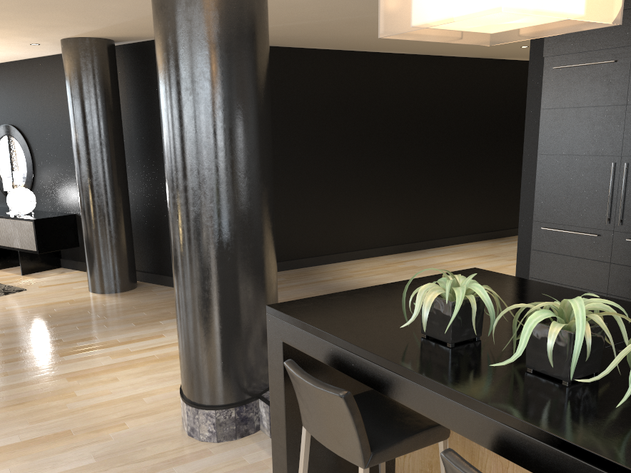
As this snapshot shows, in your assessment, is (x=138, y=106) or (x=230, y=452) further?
(x=138, y=106)

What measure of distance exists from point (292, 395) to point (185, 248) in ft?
4.12

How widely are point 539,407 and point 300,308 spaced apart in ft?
3.67

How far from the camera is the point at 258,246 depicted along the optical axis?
3596 mm

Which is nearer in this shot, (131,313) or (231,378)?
(231,378)

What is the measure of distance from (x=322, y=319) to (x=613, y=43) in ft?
11.1

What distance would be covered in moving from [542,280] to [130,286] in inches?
178

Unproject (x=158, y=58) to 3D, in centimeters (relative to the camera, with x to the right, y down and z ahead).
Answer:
(-81, -92, 336)

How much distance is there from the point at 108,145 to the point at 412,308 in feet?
17.6

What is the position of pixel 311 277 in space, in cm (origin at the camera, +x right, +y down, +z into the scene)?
(-5, 51, 774)

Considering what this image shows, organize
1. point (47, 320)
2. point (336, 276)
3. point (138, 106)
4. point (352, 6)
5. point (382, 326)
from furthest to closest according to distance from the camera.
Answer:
1. point (336, 276)
2. point (138, 106)
3. point (47, 320)
4. point (352, 6)
5. point (382, 326)

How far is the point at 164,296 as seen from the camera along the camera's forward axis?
6.96 metres

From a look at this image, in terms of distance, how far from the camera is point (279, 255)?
8.12 m

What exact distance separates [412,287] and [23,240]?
6.69m

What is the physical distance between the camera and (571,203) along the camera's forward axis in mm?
4862

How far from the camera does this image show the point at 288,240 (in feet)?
26.8

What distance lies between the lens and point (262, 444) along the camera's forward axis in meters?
3.53

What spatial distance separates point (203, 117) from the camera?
3.28 m

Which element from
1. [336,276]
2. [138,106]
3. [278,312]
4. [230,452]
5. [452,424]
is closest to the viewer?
[452,424]

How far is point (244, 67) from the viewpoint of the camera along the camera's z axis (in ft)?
11.1

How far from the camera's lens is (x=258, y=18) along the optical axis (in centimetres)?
349

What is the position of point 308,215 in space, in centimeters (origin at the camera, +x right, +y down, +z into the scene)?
(-9, -26, 828)
